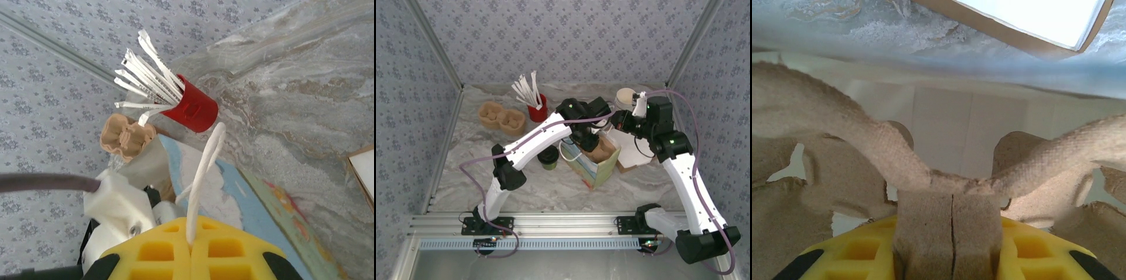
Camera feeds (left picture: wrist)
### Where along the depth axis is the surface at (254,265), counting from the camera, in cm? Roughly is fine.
6 cm

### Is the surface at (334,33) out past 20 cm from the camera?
yes

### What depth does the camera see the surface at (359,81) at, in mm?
355 mm

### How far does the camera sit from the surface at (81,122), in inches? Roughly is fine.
33 in

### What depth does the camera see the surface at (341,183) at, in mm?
326 mm

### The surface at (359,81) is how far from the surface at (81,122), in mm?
809 mm

